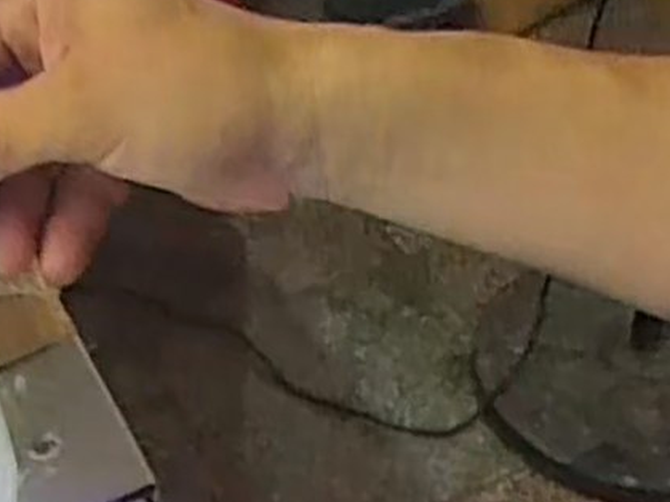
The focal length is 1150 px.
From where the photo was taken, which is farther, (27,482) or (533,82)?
(27,482)

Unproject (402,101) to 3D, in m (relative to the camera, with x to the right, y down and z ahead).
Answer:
(0.020, -0.043, 0.332)

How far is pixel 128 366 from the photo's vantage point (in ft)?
4.504

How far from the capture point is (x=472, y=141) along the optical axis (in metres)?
0.335

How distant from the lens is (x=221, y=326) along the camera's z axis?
1331 millimetres

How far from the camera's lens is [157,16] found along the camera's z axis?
0.318 metres

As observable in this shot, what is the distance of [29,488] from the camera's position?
419 mm

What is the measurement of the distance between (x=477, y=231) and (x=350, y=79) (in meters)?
0.062

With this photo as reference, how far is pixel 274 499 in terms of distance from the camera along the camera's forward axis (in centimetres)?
125.1

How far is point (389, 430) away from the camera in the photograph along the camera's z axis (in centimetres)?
128.4

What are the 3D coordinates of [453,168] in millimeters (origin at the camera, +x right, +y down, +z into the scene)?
(35, -24, 337)

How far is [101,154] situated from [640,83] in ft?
0.515

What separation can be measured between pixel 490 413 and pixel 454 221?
0.952 meters

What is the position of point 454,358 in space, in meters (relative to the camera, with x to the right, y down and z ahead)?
(0.134, 0.120, 1.276)

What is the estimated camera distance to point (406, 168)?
33.8 centimetres

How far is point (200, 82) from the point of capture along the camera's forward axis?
31.3 centimetres

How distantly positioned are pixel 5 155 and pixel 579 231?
16.6 centimetres
